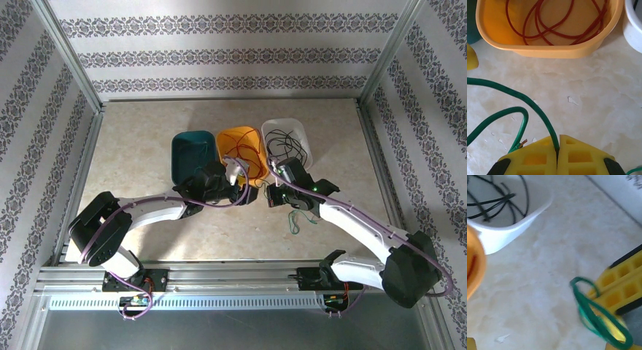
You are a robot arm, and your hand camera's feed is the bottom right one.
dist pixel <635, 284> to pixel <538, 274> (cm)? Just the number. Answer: 18.0
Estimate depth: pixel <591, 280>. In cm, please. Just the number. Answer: 33.0
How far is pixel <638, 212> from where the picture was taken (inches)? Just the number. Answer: 22.6
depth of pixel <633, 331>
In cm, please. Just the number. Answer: 10.9
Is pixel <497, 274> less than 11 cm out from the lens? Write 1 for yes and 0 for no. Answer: 0
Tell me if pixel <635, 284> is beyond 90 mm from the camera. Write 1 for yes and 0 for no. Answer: 1
